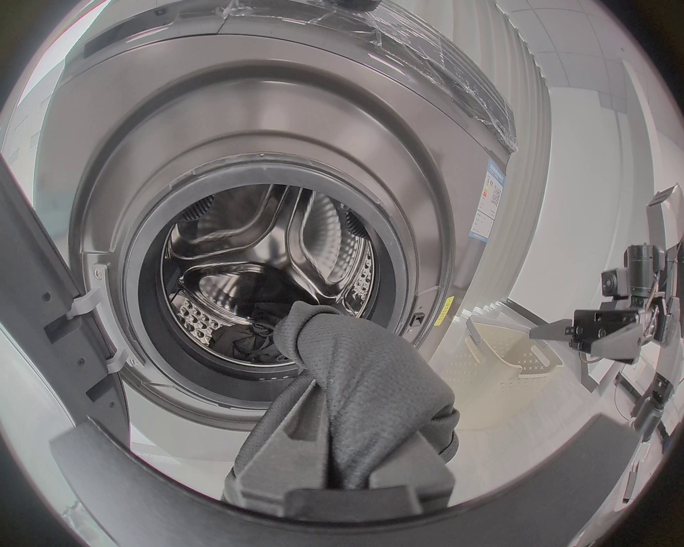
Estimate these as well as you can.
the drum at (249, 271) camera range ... 42.5 cm
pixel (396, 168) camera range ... 15.0 cm
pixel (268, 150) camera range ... 11.3 cm
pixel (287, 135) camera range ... 11.3 cm
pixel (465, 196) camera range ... 18.4 cm
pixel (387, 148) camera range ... 13.8 cm
